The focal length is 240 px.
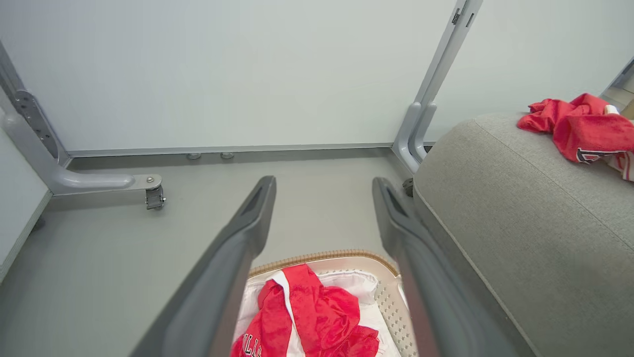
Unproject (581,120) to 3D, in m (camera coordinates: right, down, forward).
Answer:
(0.440, -0.085, 0.378)

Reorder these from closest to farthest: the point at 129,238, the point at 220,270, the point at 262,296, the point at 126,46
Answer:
the point at 220,270 < the point at 262,296 < the point at 126,46 < the point at 129,238

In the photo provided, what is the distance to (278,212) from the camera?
62.9 cm

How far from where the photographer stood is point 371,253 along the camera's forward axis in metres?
0.413

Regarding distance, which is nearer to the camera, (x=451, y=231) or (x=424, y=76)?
(x=451, y=231)

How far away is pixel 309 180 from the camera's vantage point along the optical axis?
73.8 centimetres

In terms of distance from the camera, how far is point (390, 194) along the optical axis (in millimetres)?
91

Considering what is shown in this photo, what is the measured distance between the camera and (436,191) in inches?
21.91

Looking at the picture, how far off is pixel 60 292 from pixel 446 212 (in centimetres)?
77.9

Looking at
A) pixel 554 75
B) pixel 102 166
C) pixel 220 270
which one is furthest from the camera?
pixel 554 75

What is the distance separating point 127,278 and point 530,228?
72.9 centimetres

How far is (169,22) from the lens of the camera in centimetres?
45.0

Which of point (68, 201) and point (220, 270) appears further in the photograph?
point (68, 201)

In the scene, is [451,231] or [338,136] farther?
[338,136]

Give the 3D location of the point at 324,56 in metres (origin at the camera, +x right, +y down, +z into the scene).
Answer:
(0.018, -0.277, 0.582)

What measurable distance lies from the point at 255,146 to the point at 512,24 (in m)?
0.816

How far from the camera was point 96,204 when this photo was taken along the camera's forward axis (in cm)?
55.3

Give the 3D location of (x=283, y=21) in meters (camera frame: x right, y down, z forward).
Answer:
(-0.071, -0.319, 0.506)

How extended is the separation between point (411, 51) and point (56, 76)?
804 millimetres

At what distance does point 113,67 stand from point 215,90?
199 millimetres

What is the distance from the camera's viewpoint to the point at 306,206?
0.663 m

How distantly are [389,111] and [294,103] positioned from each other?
304mm

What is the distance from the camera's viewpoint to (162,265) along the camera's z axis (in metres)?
0.483
